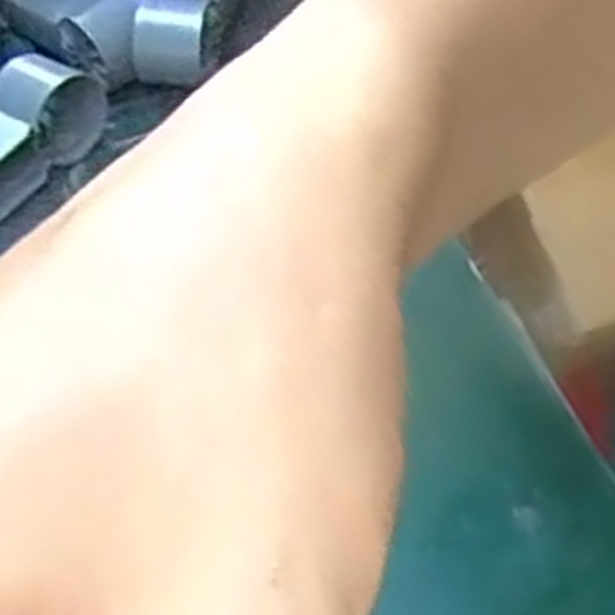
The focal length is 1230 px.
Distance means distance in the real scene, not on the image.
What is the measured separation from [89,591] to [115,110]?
0.428 m

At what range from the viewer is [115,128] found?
21.49 inches

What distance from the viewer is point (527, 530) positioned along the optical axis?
1.257ft

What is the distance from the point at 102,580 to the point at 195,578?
1.0 cm

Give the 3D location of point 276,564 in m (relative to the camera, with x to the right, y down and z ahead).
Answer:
(-0.003, 0.029, 0.143)

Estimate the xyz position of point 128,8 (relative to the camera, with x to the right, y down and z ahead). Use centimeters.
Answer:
(-8.1, -13.6, 55.4)

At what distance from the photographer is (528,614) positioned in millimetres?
365

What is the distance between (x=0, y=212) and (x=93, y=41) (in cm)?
9.1

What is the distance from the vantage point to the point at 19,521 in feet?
0.449

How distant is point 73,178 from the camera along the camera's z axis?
1.757 feet

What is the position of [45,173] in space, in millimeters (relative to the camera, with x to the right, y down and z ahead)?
(-109, -56, 511)

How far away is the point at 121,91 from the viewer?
54.3 centimetres

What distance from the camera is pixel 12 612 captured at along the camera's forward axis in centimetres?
13.7

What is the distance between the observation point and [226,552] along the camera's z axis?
0.141 meters

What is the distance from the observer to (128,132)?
55.2cm
